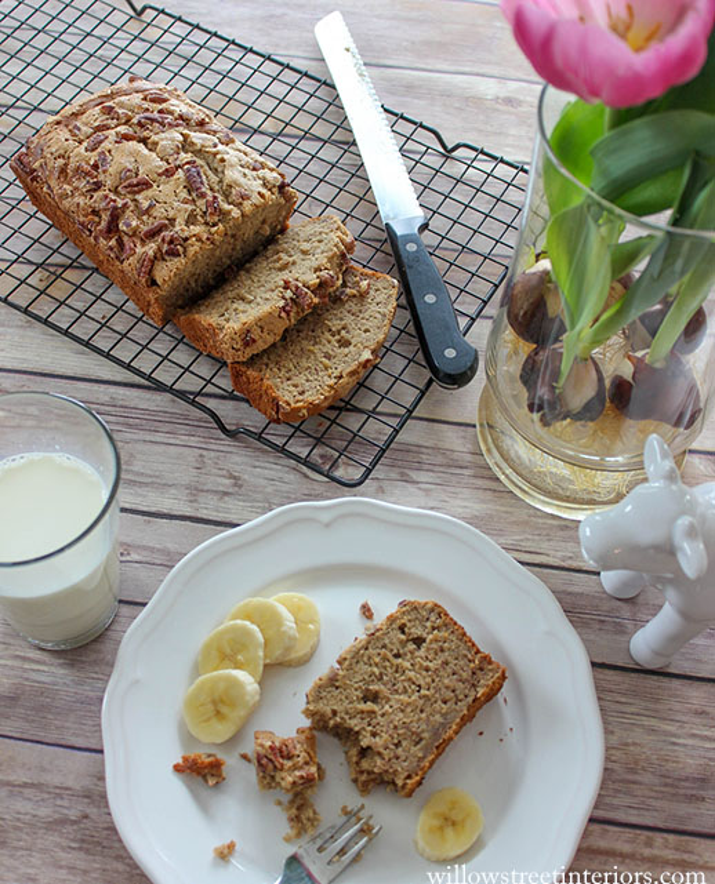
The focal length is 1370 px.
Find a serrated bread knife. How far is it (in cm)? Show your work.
Pixel: (398, 208)
Edges: (329, 15), (458, 385)
Size in pixels = sqrt((458 - 329)^2 + (385 - 15)^2) = 392 px
True size ≈ 22.6 cm
Distance from the camera = focal length * true size / size in pixels = 1370 * 22.6 / 392 = 79.0 cm
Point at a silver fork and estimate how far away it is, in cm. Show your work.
Pixel: (329, 851)
Edges: (276, 883), (370, 818)
Size in pixels = sqrt((370 - 276)^2 + (883 - 818)^2) = 114 px
True size ≈ 5.1 cm
Distance from the camera = focal length * true size / size in pixels = 1370 * 5.1 / 114 = 61.3 cm
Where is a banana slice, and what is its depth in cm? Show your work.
Pixel: (220, 704)
Edges: (191, 731), (251, 676)
Size in pixels = sqrt((251 - 191)^2 + (731 - 676)^2) = 81 px
True size ≈ 3.8 cm
Distance from the camera = focal length * true size / size in pixels = 1370 * 3.8 / 81 = 64.3 cm
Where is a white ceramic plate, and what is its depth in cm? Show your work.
Pixel: (347, 573)
Edges: (102, 709), (591, 692)
Size in pixels = sqrt((591 - 102)^2 + (709 - 692)^2) = 489 px
True size ≈ 23.0 cm
Distance from the camera = focal length * true size / size in pixels = 1370 * 23.0 / 489 = 64.4 cm
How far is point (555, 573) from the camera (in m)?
0.701
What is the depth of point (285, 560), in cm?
67.8
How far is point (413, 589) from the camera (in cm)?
68.1
